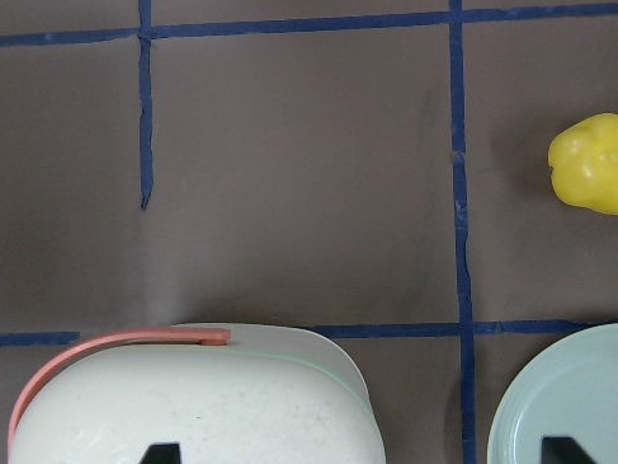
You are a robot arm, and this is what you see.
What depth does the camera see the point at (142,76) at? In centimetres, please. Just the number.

47.1

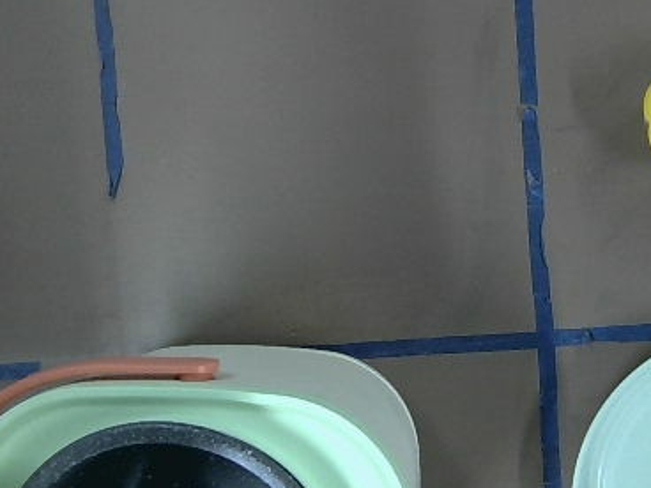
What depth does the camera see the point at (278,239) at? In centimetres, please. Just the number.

48.9

